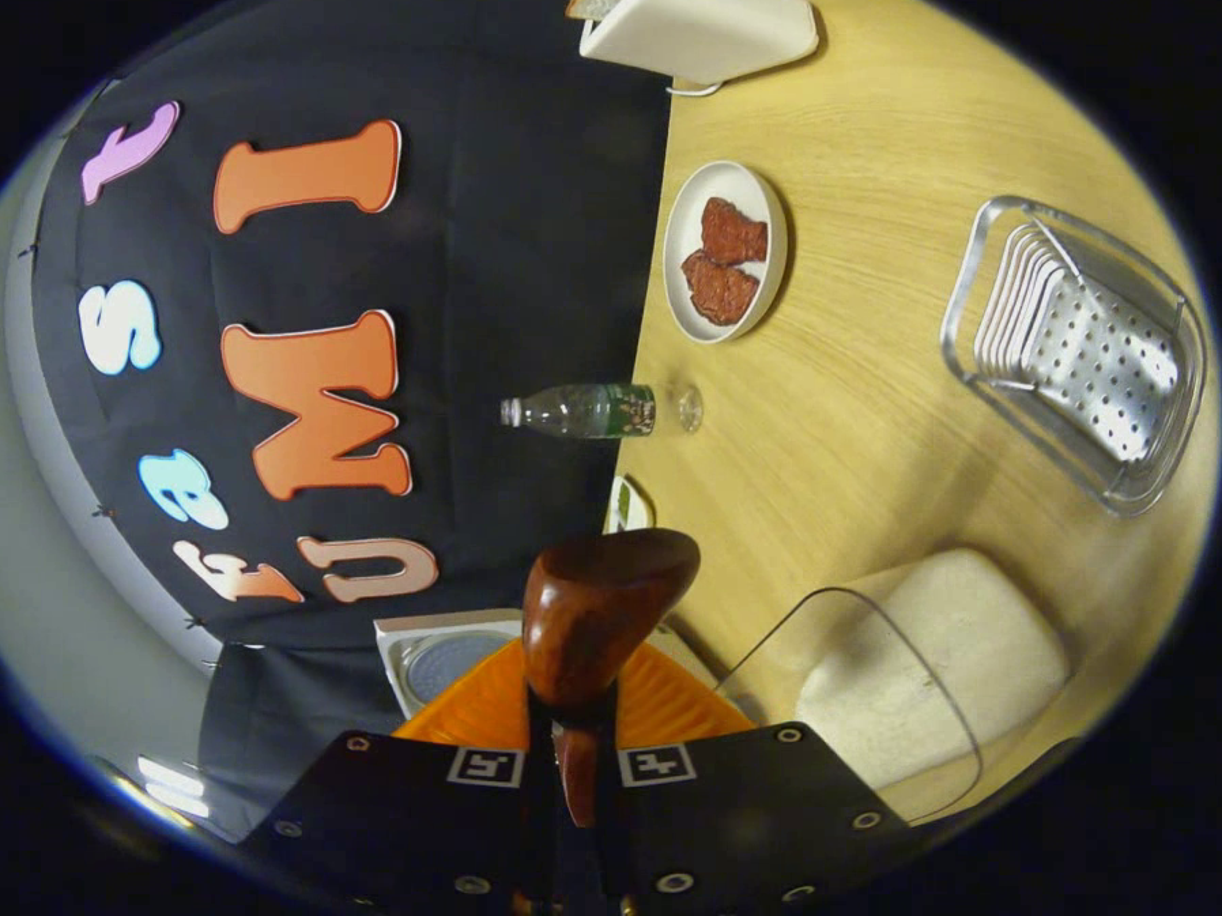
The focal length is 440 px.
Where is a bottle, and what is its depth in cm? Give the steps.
Pixel: (572, 410)
Edge pixels: (501, 411), (701, 411)
Apparent size = 701 − 501 = 200 px
Actual size ≈ 21.0 cm
Distance from the camera = focal length × actual size / apparent size = 440 × 21.0 / 200 = 46.2 cm
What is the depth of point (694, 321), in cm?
43.6
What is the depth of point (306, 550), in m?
0.782
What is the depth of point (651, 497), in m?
0.659
